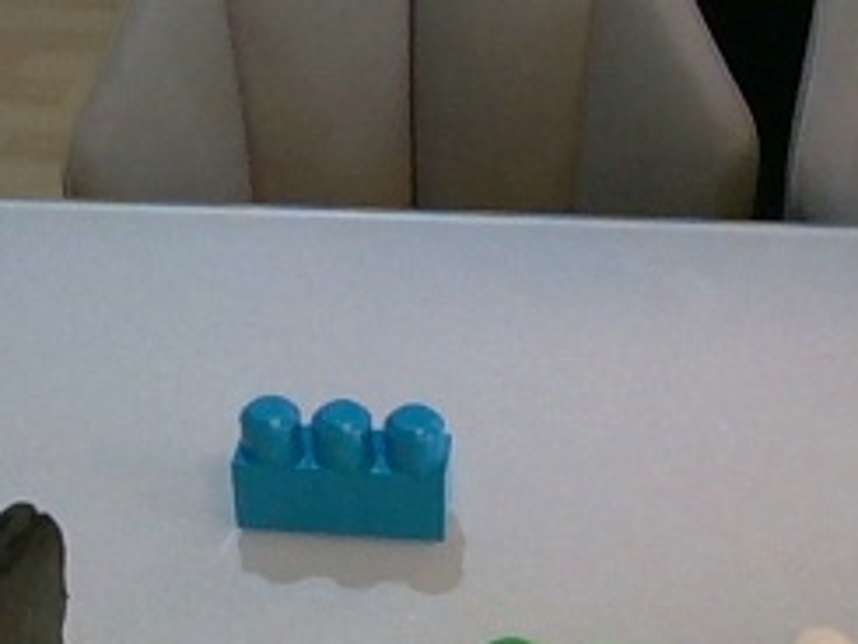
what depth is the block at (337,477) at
615 millimeters.
